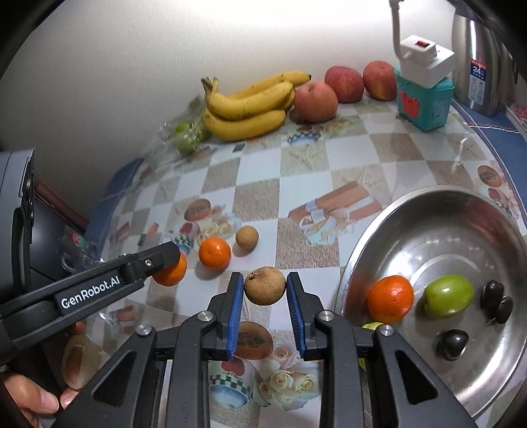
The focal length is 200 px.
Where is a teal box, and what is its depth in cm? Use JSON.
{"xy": [416, 109], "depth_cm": 18.9}
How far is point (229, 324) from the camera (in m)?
0.071
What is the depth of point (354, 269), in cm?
14.4
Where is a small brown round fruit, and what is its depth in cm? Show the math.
Location: (264, 285)
Edges: (264, 266), (264, 305)
Span in the image = 305 - 266 = 39 px
True span ≈ 2.4 cm
Depth = focal length × true span / span in the image = 200 × 2.4 / 39 = 12.3 cm
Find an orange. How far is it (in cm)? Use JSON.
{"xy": [390, 299], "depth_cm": 11.7}
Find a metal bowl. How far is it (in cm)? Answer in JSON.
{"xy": [434, 232], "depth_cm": 14.8}
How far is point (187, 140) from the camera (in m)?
0.370
